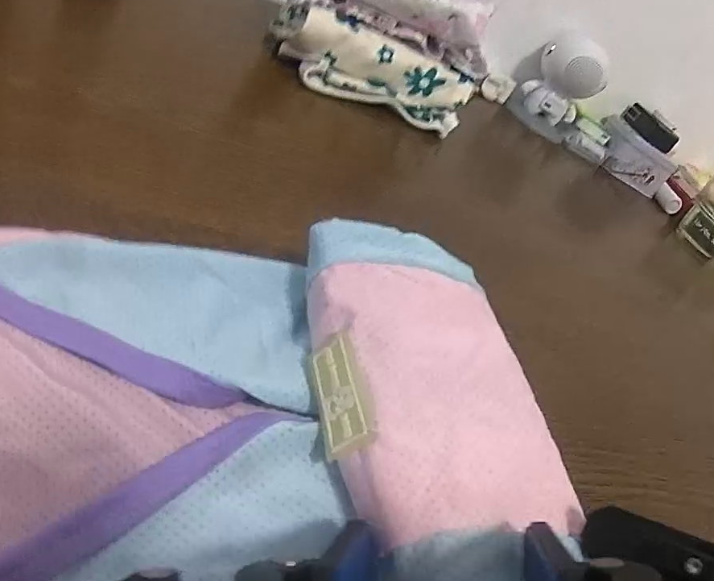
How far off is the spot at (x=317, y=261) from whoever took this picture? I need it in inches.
9.0 inches from the camera.
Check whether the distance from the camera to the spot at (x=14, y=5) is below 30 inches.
Yes
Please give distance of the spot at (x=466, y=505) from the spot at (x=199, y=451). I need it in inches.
Around 3.1 inches, point to point.
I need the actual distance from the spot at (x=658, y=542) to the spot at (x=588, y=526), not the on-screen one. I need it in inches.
Approximately 1.0 inches.
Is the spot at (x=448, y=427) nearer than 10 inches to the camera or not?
Yes
